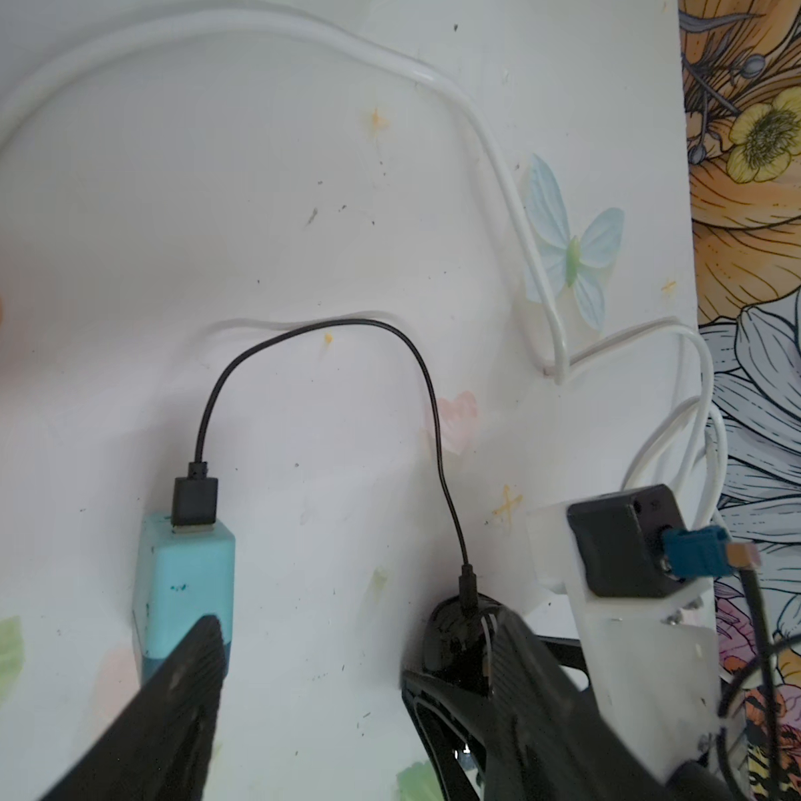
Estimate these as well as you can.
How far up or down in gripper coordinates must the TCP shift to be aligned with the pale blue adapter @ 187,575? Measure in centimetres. The up/down offset of the pale blue adapter @ 187,575 from the tool axis, in the gripper frame, is 2.6 cm down.
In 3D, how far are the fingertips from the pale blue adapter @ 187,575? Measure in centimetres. The separation between the fingertips and the pale blue adapter @ 187,575 measures 7.3 cm.
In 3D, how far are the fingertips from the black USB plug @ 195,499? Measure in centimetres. The separation between the fingertips and the black USB plug @ 195,499 measures 8.4 cm.
